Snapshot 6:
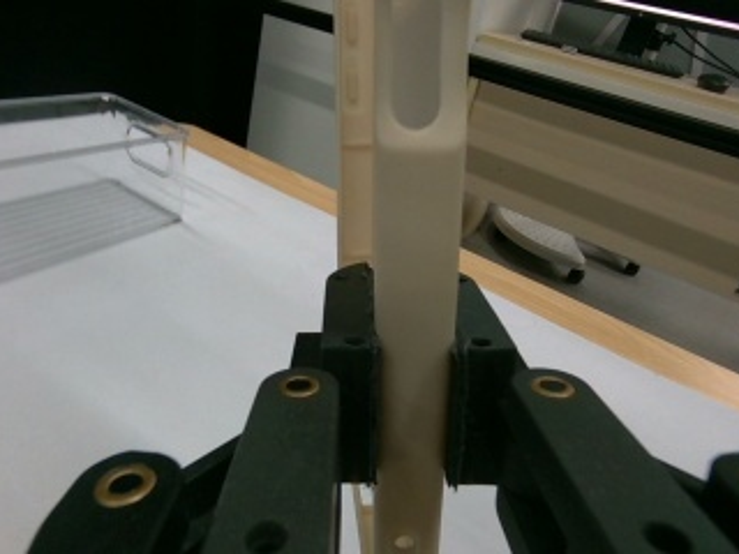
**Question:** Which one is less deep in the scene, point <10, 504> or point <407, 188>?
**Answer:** Point <407, 188>

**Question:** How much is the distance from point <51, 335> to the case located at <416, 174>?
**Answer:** 27.2 cm

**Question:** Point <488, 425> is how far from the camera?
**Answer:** 7.9 cm

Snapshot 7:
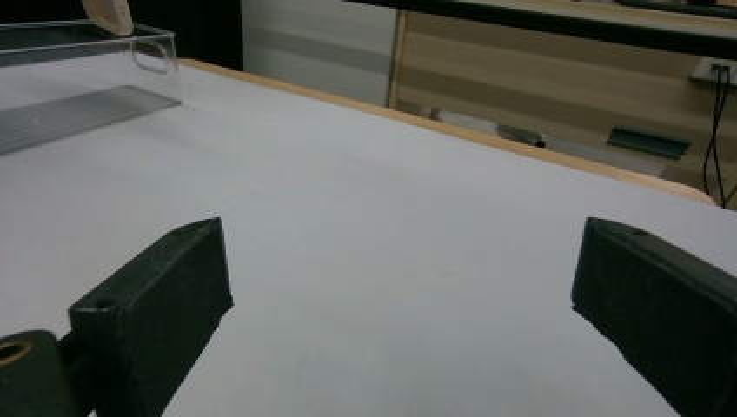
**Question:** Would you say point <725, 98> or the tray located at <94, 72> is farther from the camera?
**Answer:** Point <725, 98>

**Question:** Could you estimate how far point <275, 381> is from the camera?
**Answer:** 16.0 cm

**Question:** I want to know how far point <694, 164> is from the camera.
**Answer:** 119.1 cm

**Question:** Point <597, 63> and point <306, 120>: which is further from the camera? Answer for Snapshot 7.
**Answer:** Point <597, 63>

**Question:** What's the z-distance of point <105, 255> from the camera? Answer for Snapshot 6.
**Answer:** 34.0 cm

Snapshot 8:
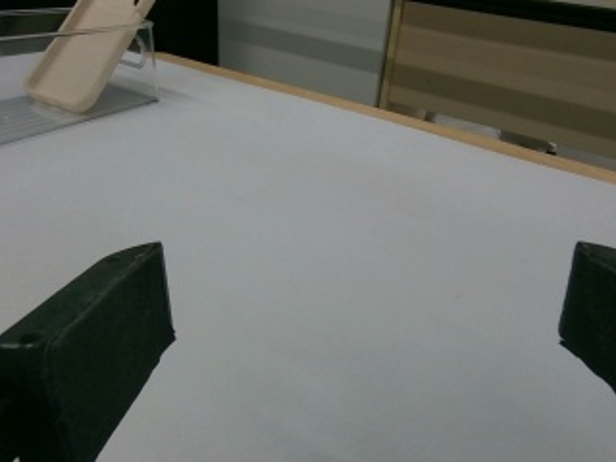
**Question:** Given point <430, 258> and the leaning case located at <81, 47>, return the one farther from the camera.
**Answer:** The leaning case located at <81, 47>

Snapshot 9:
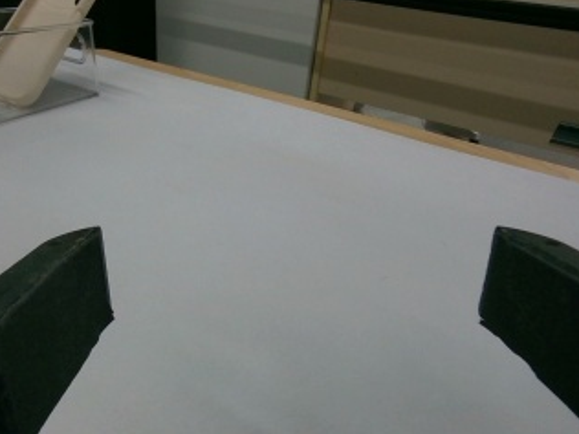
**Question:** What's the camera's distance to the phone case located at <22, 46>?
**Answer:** 33.5 cm

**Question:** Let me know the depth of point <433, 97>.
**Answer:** 137.9 cm

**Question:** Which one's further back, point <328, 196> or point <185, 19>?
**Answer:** Point <185, 19>

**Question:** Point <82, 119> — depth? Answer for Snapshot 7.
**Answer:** 35.0 cm

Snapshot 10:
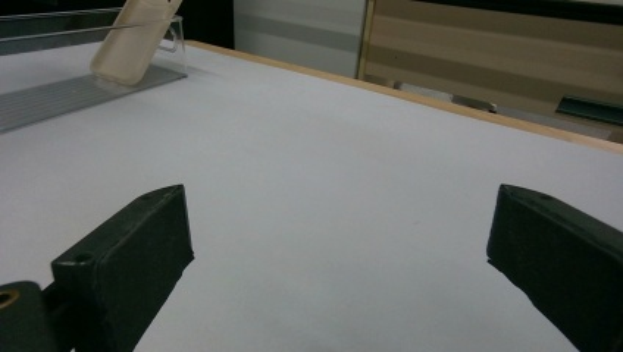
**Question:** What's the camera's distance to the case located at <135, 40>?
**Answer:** 36.3 cm

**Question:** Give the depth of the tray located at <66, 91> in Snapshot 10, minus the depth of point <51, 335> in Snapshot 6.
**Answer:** 7.1 cm

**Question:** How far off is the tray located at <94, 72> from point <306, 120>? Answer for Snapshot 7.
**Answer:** 19.9 cm

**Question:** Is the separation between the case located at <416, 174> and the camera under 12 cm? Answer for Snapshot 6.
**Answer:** Yes

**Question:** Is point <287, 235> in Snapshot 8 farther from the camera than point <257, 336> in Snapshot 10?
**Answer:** Yes

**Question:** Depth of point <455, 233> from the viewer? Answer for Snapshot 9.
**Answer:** 27.2 cm

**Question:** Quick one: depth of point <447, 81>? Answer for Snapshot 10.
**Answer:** 135.3 cm

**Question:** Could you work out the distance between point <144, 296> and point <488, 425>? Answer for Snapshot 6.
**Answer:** 28.3 cm

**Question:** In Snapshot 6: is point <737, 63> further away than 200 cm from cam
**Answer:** No

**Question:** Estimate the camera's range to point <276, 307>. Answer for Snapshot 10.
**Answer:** 16.0 cm

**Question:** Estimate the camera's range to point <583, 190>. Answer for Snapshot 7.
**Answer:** 33.6 cm

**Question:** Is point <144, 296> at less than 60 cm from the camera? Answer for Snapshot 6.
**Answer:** Yes

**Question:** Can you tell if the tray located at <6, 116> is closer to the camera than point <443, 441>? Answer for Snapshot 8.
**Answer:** No

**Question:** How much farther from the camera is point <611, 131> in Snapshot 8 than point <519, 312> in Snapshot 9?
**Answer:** 109.9 cm

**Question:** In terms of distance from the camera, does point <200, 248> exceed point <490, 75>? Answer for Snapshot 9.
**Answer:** No

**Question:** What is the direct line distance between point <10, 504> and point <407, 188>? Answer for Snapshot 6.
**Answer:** 21.3 cm

